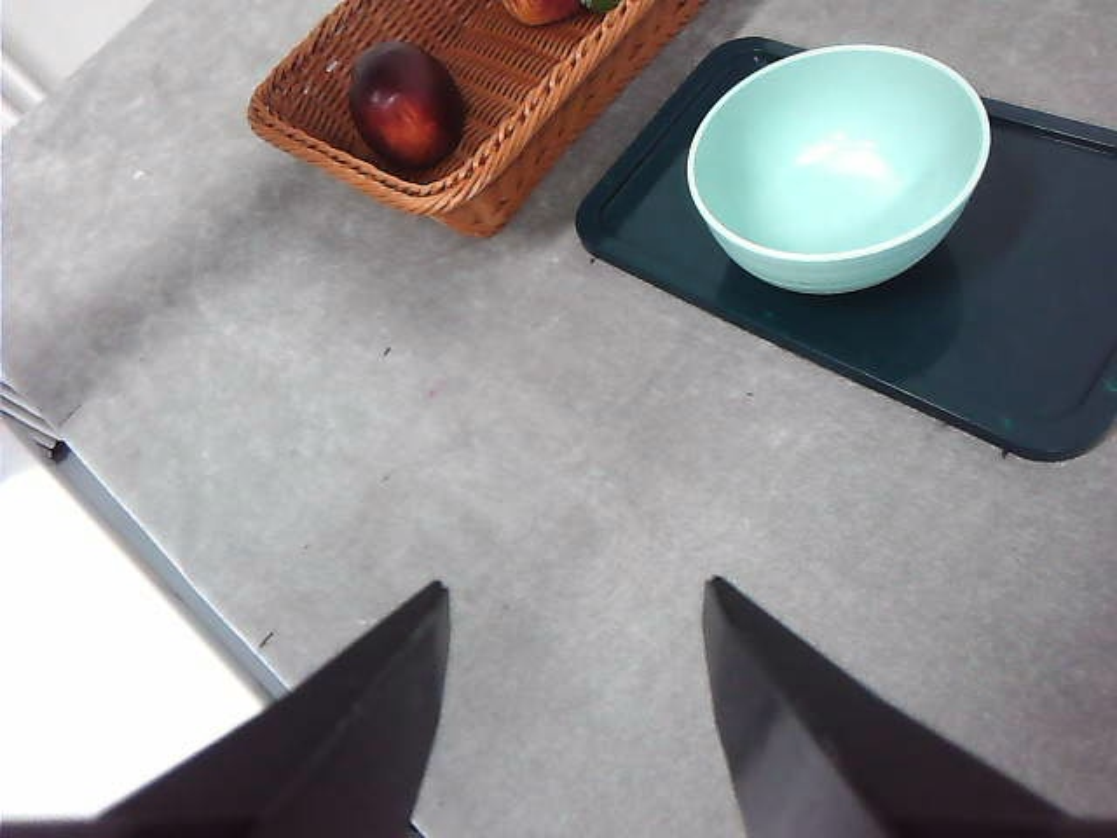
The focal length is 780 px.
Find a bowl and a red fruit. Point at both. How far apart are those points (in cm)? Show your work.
Bowl: pixel (835, 164), depth ~ 38.7 cm
Red fruit: pixel (405, 96), depth ~ 43.5 cm
Offset in the image plane ~ 22.6 cm
Depth offset = 43.5 - 38.7 = 4.8 cm
Distance = sqrt(offset in the image plane**2 + depth offset**2) = sqrt(22.6**2 + 4.8**2) = 23.1 cm
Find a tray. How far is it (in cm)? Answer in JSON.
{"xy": [990, 339], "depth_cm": 33.1}
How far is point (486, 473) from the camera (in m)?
0.374
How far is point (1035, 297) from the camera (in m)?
0.334
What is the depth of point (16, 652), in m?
0.407
